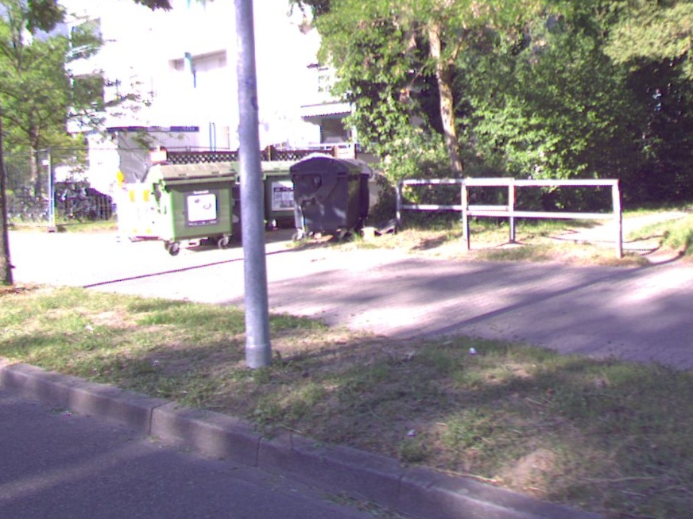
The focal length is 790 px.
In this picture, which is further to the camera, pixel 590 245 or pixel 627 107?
pixel 627 107

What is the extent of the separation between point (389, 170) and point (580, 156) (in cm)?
402

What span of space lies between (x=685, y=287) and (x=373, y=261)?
4582 millimetres

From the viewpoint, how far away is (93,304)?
8801 mm

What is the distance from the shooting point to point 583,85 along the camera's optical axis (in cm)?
1579

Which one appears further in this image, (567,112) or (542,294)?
(567,112)

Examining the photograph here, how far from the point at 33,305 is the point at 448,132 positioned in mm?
11779

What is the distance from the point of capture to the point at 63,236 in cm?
1881

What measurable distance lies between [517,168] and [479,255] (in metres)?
4.92

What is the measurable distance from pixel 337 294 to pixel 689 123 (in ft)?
51.8

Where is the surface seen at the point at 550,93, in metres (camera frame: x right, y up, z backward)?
(4.04, 3.18, -15.15)

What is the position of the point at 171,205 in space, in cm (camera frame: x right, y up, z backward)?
(-280, 87, -1325)

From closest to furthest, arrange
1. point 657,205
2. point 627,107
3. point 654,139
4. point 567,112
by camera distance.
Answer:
point 567,112 → point 627,107 → point 657,205 → point 654,139

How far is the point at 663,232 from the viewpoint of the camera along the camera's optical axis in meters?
11.1

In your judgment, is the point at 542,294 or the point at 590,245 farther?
the point at 590,245

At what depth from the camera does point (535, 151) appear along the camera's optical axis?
15.1 meters

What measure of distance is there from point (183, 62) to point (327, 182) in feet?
73.2

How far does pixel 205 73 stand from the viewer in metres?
34.3

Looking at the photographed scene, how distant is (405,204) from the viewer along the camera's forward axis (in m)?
15.8

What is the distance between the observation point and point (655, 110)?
64.7 feet

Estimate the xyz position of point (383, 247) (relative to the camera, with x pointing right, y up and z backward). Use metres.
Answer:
(0.59, 0.17, -12.38)

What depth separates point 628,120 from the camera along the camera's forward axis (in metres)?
17.6

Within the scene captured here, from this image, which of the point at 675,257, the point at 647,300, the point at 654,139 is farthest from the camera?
the point at 654,139
